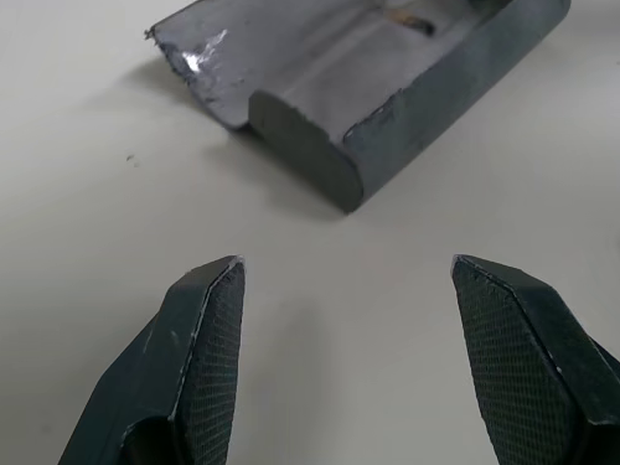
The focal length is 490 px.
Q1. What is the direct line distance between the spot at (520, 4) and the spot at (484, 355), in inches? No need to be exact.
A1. Looks like 7 in.

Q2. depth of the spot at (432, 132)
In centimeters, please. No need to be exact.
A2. 18 cm or so.

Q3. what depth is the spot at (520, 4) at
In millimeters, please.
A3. Depth: 198 mm.

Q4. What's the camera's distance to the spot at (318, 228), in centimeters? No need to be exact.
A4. About 17 cm from the camera.

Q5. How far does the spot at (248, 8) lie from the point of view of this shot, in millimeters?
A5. Depth: 226 mm.

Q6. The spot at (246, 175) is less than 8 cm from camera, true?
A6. No.

